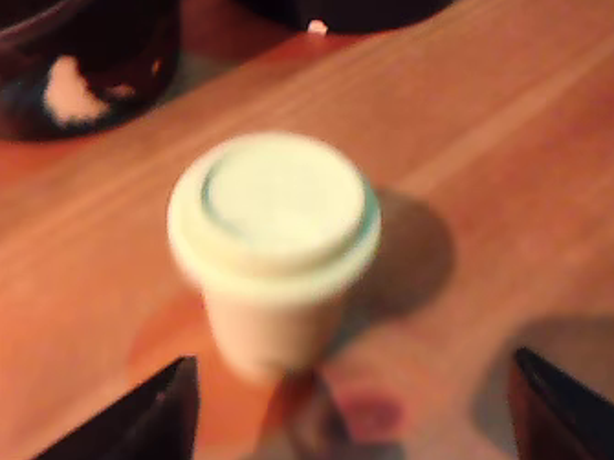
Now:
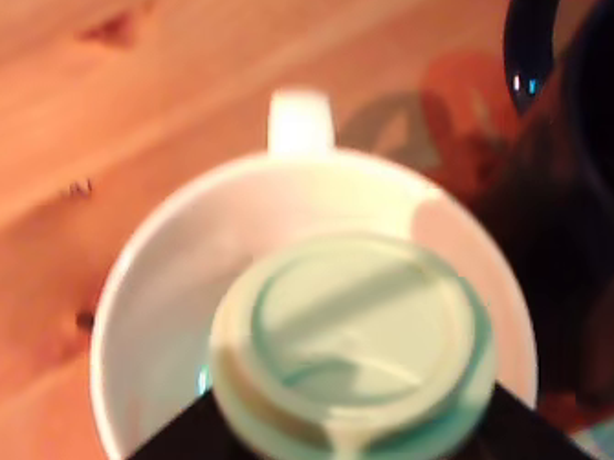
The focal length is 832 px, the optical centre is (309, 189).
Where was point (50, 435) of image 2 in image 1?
out of view
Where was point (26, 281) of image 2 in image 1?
out of view
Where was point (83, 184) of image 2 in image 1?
out of view
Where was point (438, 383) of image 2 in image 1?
moved
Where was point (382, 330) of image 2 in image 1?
out of view
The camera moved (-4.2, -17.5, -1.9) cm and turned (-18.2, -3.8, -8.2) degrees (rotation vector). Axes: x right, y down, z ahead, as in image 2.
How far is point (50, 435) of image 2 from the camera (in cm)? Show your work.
In image 1: out of view, so can't triangulate
Depth ~ 21.9 cm
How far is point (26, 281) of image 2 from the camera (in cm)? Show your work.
In image 1: out of view, so can't triangulate
Depth ~ 23.5 cm
